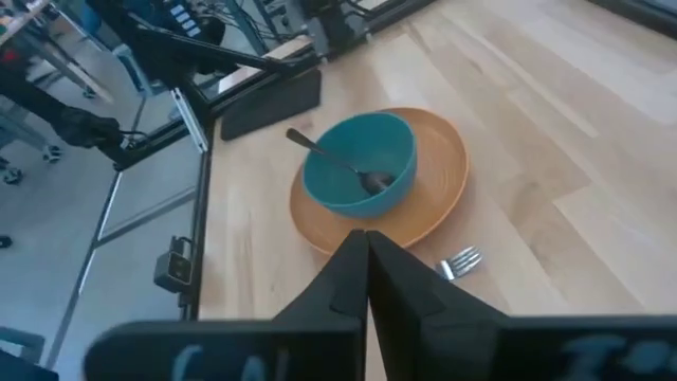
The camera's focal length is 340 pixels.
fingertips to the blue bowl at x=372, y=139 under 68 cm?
yes

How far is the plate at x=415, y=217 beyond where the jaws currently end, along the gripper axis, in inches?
The plate at x=415, y=217: 11.6 in.

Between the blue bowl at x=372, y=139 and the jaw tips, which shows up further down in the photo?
In the photo, the jaw tips appear further down.

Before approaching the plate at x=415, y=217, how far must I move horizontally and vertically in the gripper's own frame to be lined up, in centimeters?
The in-plane displacement from the gripper axis to the plate at x=415, y=217 amounts to 8.5 cm right and 12.5 cm down.

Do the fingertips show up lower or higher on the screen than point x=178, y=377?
The fingertips are higher in the shot.

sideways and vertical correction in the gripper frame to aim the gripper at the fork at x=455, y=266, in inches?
The sideways and vertical offset from the gripper's axis to the fork at x=455, y=266 is 4.7 in right and 6.0 in down.

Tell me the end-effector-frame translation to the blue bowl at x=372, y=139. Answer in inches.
It's 1.5 in right, 1.9 in down and 15.4 in forward.

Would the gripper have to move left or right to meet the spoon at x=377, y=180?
My answer: right.

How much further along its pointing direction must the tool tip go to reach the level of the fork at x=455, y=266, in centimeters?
The fork at x=455, y=266: 22.8 cm.

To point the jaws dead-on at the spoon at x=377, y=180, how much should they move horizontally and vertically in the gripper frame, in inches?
In the end effector's frame, pointing the fingers straight at the spoon at x=377, y=180 calls for a shift of 1.6 in right and 3.7 in down.

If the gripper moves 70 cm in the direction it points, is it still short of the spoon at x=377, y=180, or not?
no

